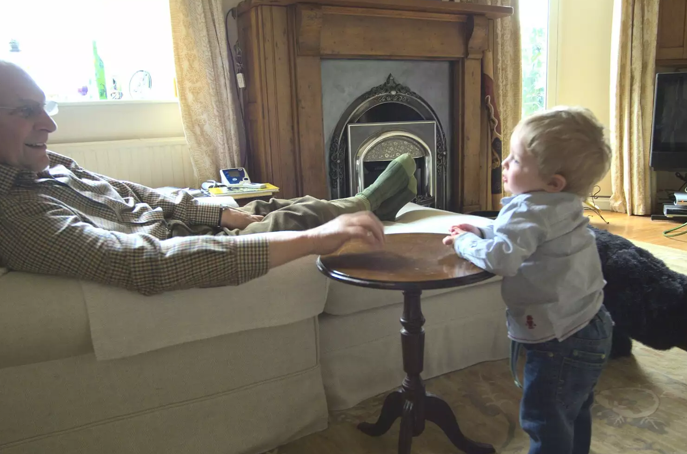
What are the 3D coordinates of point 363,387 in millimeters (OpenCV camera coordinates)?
(60, 494, 1665)

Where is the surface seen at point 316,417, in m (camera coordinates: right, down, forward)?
(-0.08, 0.53, 1.51)

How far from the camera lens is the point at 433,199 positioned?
3371 mm

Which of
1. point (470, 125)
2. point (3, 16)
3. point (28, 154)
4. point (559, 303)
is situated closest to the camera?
point (559, 303)

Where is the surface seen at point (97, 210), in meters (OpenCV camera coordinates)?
(-0.68, -0.05, 1.51)

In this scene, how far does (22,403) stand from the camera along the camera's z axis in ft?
3.88

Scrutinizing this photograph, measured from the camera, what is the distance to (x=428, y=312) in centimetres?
176

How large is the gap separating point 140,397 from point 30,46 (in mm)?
2213

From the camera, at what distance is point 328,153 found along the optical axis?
2960mm

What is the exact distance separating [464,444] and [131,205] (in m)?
1.19

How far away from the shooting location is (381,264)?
3.88ft

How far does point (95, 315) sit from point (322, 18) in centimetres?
203

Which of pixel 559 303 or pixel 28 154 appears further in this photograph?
pixel 28 154

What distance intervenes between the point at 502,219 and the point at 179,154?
2.20 m

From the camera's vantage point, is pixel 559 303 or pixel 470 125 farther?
pixel 470 125

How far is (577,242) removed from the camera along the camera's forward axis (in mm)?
1097

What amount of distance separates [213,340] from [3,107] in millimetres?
741

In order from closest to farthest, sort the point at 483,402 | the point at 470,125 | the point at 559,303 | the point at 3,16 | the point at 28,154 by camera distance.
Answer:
the point at 559,303
the point at 28,154
the point at 483,402
the point at 3,16
the point at 470,125

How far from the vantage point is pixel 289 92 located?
2764 mm

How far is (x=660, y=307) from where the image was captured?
168 centimetres

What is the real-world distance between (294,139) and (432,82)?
39.8 inches

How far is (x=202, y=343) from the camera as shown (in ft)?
4.34

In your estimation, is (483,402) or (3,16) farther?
(3,16)
